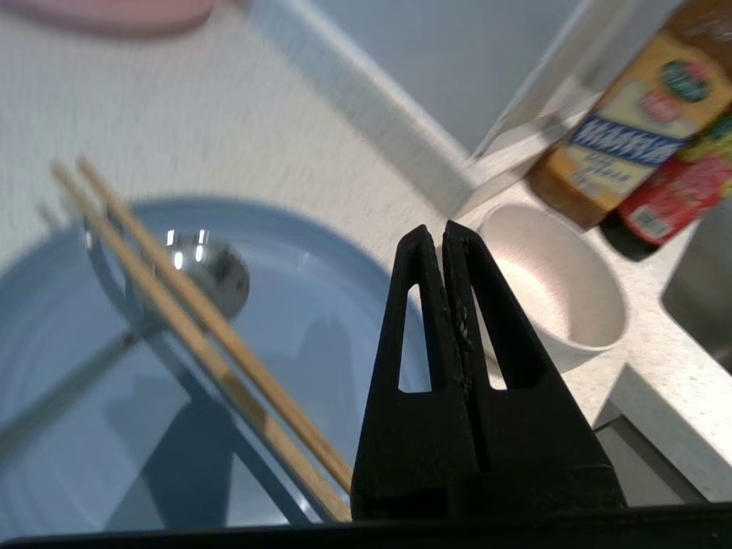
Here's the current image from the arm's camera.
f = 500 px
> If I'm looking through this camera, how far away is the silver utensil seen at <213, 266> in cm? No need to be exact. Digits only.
25
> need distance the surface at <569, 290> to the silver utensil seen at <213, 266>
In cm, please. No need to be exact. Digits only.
24
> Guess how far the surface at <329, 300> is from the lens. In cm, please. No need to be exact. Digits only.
27
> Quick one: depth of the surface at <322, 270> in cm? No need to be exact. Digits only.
28
